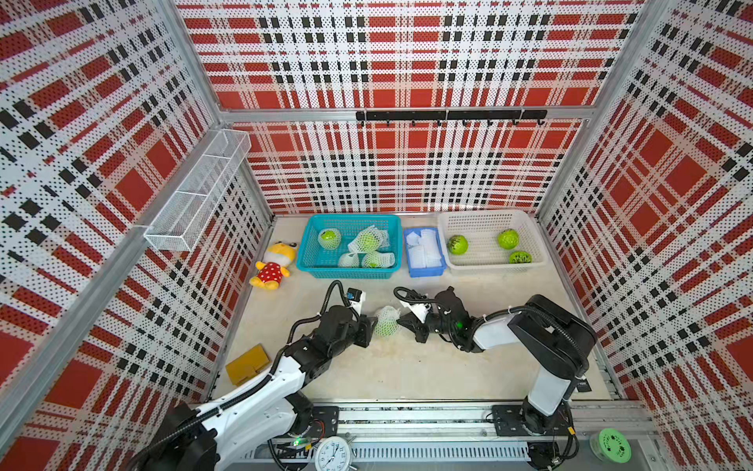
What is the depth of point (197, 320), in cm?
83.1
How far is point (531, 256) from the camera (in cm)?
101.4
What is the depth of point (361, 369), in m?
0.840
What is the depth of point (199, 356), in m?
0.831
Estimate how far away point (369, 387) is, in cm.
81.0
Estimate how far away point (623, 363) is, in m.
0.839
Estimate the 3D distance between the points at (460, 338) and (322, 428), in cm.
42.1
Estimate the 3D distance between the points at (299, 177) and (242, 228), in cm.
28.8
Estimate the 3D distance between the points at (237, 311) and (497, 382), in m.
0.882
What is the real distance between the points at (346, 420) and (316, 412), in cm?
8.2
